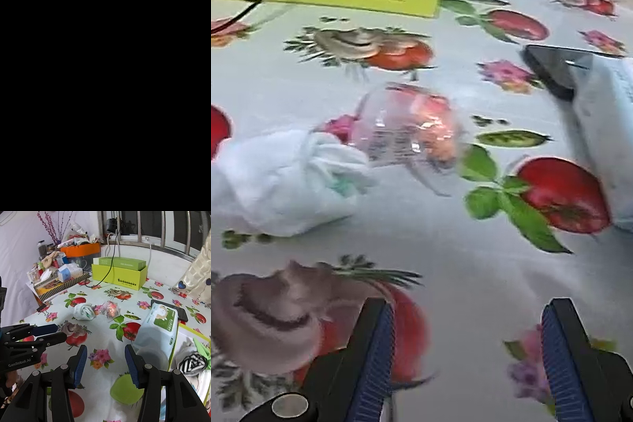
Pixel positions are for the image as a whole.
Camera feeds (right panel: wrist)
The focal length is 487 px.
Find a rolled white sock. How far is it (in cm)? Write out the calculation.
Pixel: (289, 181)
Edges: (280, 130), (316, 228)
Span in the image = sqrt((316 - 280)^2 + (228 - 130)^2) = 104 px
Actual span: about 4.9 cm
Distance = focal length * actual span / span in the image = 487 * 4.9 / 104 = 22.9 cm
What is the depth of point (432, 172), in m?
0.283
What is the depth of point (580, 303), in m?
0.243
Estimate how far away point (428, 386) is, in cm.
19.2
